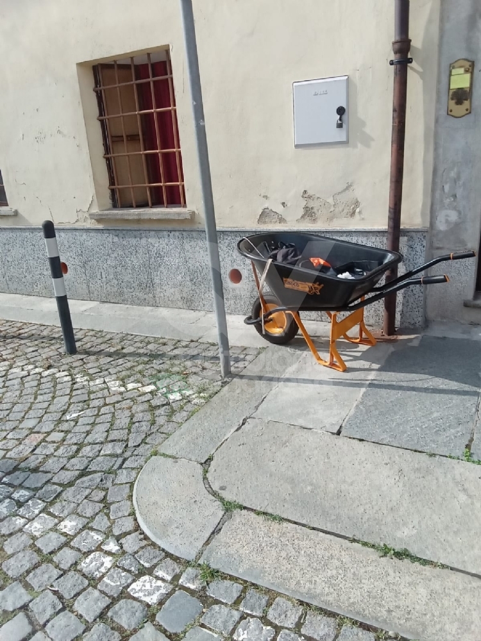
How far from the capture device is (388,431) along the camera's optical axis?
10.6 ft

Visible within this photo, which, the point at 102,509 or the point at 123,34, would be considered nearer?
the point at 102,509

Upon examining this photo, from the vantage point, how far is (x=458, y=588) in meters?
2.14

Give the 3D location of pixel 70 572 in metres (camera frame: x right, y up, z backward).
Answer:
(-0.81, -1.21, -2.45)

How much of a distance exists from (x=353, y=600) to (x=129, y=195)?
5.64 meters

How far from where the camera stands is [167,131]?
616cm

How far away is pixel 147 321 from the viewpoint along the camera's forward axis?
19.1ft

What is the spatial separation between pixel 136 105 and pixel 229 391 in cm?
394

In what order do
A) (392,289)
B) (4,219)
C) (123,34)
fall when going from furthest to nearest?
1. (4,219)
2. (123,34)
3. (392,289)

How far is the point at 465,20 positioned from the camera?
393cm

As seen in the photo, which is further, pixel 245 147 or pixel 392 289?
pixel 245 147

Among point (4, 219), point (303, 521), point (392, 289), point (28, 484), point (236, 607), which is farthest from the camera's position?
point (4, 219)

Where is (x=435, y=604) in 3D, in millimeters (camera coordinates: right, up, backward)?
(789, -1153, -2080)

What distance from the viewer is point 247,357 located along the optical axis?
4.59 m

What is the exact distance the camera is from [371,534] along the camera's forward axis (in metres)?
2.46

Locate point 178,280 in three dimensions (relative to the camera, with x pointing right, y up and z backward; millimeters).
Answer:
(-723, 469, -6000)

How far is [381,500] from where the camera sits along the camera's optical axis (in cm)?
267

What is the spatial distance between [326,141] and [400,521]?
3400 mm

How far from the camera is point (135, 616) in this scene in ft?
7.18

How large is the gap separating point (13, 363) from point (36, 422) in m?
1.40

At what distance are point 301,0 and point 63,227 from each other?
3951mm

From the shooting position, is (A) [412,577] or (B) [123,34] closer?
(A) [412,577]

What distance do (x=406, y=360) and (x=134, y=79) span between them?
14.3ft
